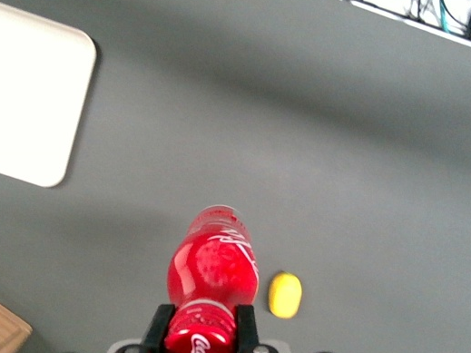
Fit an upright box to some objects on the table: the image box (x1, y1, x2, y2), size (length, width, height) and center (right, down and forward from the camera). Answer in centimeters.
yellow oval object: [269, 272, 302, 319]; [7.2, 5.4, 4.2]; [8.7, 20.6, 60.5] cm

